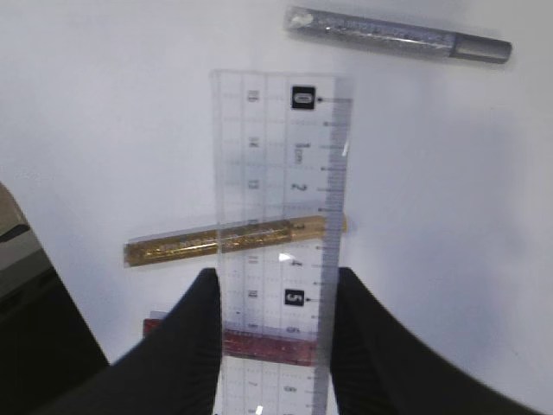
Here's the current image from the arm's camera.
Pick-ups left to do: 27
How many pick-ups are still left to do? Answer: 27 pick-ups
Compare the depth of the silver pen seen at (397,35) and the gold pen seen at (232,239). Which is farther? Use a full sentence. Answer: From the camera's viewpoint, the farther of the silver pen seen at (397,35) and the gold pen seen at (232,239) is the silver pen.
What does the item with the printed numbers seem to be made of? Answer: It looks like clear plastic.
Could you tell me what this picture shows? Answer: A black gripper is at a ruler lying over gold and red pen-like sticks on a pale surface, with a silver one nearby.
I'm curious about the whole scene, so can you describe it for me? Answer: A see-through ruler lies across a pale, plain surface, with a gold and a red pen-like stick crossing beneath it. A silver pen-like stick lies apart near the top. Two black gripper fingers come in from the bottom, and something dark sits at the left edge.
How far off is point (155,70) from whoever took this picture? Tell me briefly. Answer: Point (155,70) appears at a camera distance of 26 cm.
